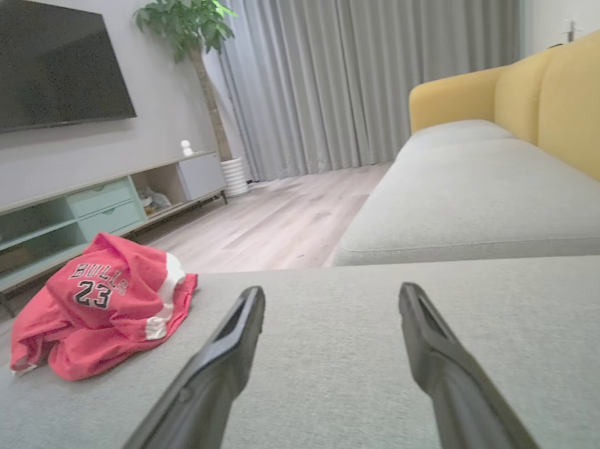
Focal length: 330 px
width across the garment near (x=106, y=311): 123 mm
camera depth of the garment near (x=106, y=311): 359 mm
